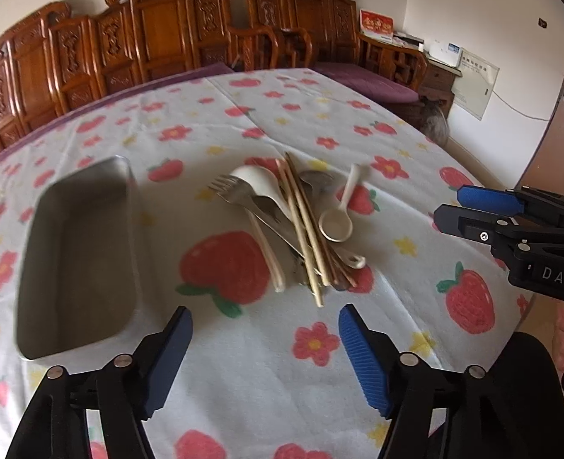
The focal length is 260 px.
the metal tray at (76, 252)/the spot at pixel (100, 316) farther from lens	The metal tray at (76, 252)
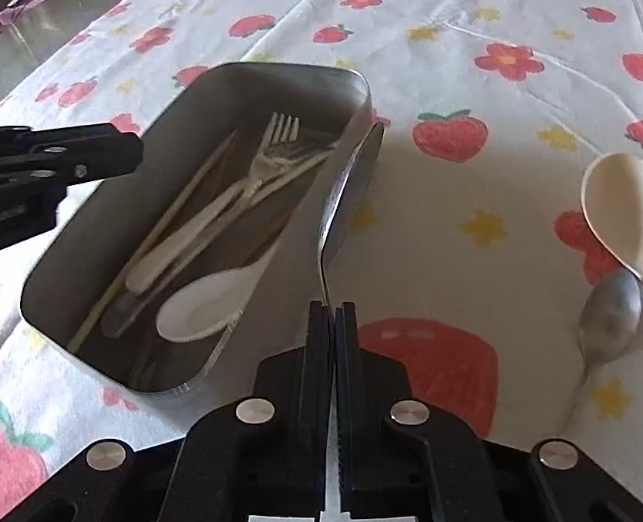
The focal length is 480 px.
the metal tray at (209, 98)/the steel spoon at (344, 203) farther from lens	The metal tray
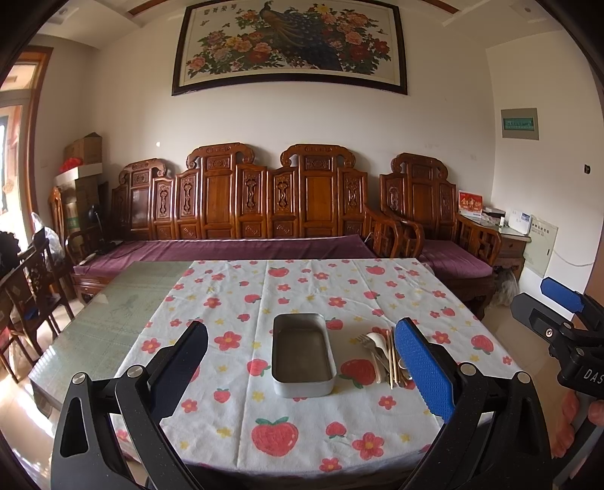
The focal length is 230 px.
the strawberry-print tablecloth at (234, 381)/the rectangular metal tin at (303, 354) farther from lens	The rectangular metal tin
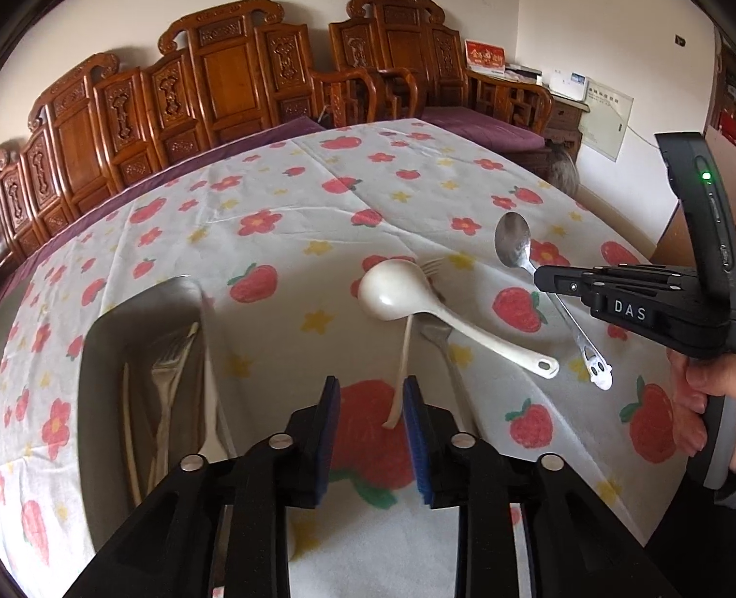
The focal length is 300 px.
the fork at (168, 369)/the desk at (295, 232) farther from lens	The desk
